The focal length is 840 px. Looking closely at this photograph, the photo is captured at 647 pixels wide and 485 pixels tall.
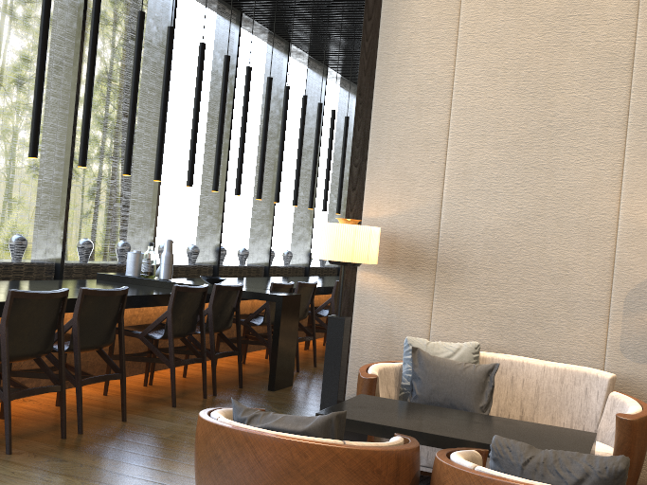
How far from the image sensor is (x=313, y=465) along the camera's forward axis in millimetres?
2564

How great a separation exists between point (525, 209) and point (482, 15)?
114 cm

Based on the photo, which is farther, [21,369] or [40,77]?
[40,77]

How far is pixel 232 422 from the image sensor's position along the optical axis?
2.71 meters

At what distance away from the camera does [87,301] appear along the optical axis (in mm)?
4777

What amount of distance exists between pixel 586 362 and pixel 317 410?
2126 millimetres

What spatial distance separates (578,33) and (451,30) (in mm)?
705

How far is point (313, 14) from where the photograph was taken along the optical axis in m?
10.2

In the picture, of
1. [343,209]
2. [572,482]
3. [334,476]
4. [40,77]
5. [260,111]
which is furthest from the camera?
[343,209]

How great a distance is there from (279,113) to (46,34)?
647cm

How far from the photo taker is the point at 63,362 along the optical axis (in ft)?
15.0

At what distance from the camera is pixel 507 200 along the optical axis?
475cm

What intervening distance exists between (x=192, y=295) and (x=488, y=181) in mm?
2243

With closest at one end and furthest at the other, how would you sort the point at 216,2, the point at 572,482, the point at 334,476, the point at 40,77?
the point at 572,482, the point at 334,476, the point at 40,77, the point at 216,2

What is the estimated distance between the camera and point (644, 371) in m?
4.46

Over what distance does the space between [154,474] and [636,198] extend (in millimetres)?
2868

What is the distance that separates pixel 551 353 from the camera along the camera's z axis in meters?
4.64

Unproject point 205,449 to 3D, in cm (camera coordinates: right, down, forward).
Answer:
(-39, 68, 276)

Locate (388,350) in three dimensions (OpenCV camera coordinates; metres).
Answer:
(0.39, 0.64, 4.97)

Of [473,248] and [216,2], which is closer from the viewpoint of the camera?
[473,248]

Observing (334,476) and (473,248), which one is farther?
(473,248)

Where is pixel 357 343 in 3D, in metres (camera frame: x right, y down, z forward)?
(0.20, 0.61, 5.04)

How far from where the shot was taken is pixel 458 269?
4.83 m
